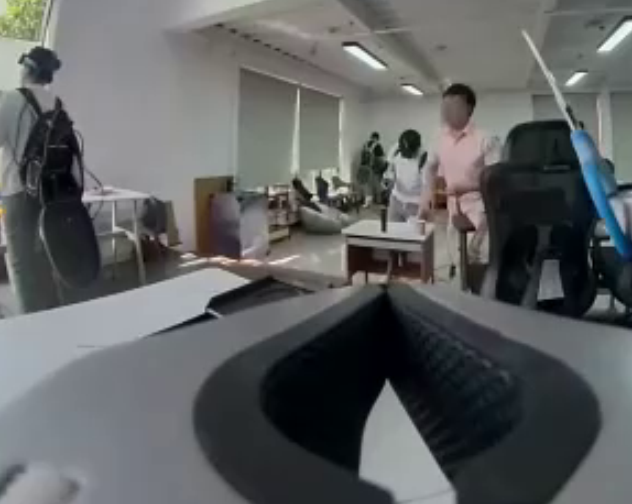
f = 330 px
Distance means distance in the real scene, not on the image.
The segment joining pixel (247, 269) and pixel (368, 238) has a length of 1.60 metres.
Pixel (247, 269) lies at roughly 3.57 metres from the camera.
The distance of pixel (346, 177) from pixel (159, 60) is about 3.96 metres.
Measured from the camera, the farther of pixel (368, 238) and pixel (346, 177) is pixel (346, 177).
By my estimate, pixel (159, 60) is 3.04 metres from the camera.
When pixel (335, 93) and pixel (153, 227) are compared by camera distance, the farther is pixel (335, 93).
